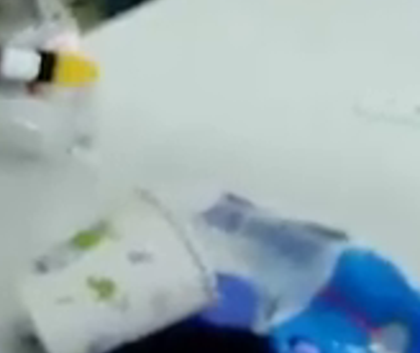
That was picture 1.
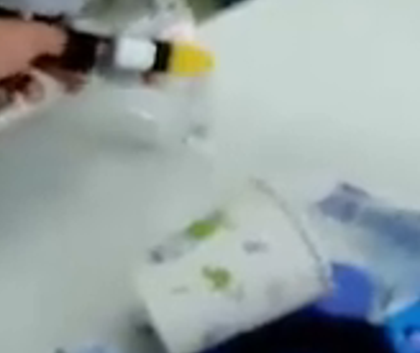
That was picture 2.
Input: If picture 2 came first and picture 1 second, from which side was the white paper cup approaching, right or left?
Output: right
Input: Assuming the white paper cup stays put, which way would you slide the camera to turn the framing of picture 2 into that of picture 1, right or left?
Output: right
